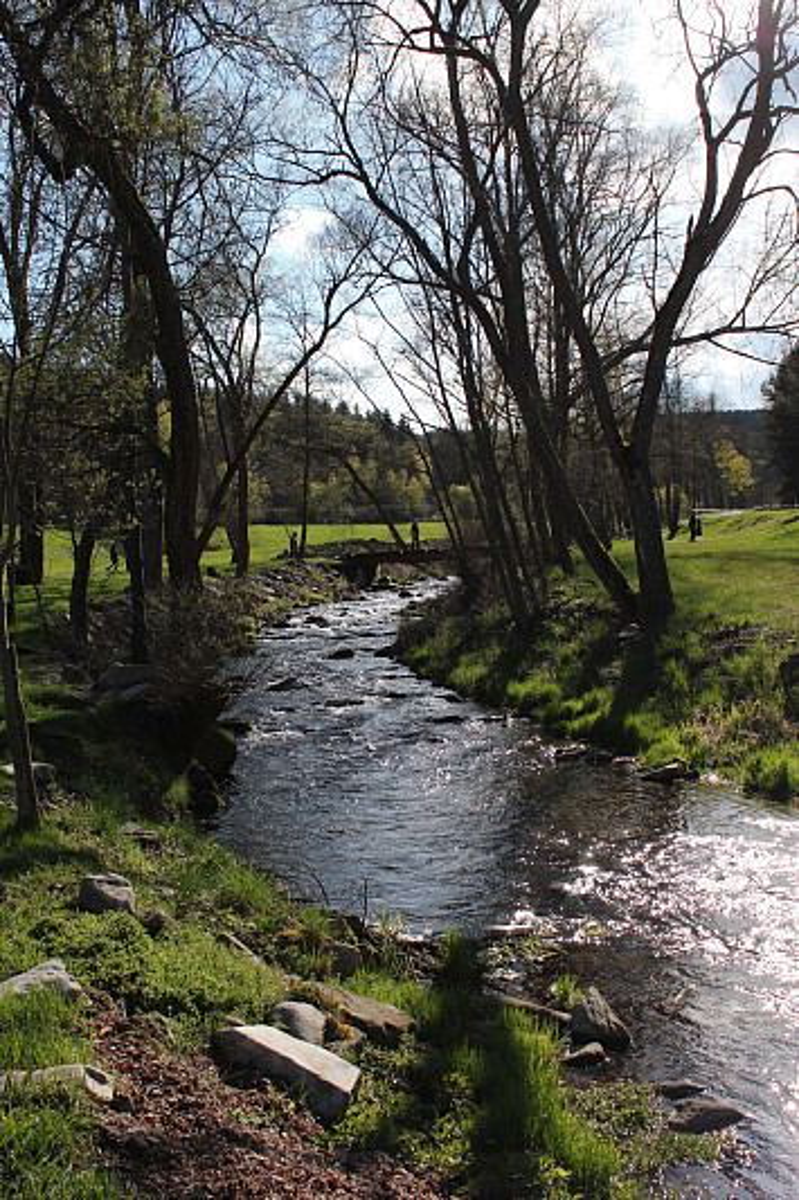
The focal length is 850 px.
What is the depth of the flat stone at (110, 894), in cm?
479.3
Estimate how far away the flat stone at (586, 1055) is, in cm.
433.6
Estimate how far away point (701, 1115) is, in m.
3.793
